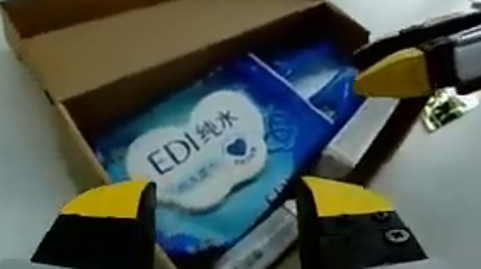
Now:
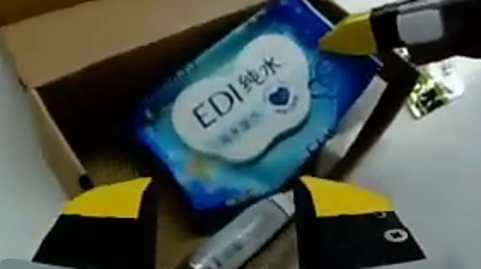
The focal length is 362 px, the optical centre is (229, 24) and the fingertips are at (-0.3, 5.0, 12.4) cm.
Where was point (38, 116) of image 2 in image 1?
[63, 129]
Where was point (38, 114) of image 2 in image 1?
[63, 127]
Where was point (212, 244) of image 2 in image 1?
[232, 253]
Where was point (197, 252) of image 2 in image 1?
[217, 262]
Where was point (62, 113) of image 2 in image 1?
[86, 126]
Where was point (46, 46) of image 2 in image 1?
[70, 59]
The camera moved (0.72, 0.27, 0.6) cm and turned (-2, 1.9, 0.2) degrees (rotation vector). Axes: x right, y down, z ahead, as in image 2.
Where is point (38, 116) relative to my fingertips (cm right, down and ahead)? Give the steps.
Same point in image 1: (63, 129)
Lens distortion: too large to triangulate
Depth: about 18.2 cm
Right of the camera: about -11.0 cm
Down from the camera: about 5.3 cm
Offset = (right, down, depth) - fingertips = (-11.0, 5.3, 18.2) - (-0.3, 5.0, 12.4) = (-10.7, 0.3, 5.8) cm
Would closing now pinch that exact spot? no
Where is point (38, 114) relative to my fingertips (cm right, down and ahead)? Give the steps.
Same point in image 1: (63, 127)
Lens distortion: too large to triangulate
Depth: about 18.1 cm
Right of the camera: about -10.9 cm
Down from the camera: about 5.2 cm
Offset = (right, down, depth) - fingertips = (-10.9, 5.2, 18.1) - (-0.3, 5.0, 12.4) = (-10.6, 0.2, 5.7) cm
Would closing now pinch that exact spot? no
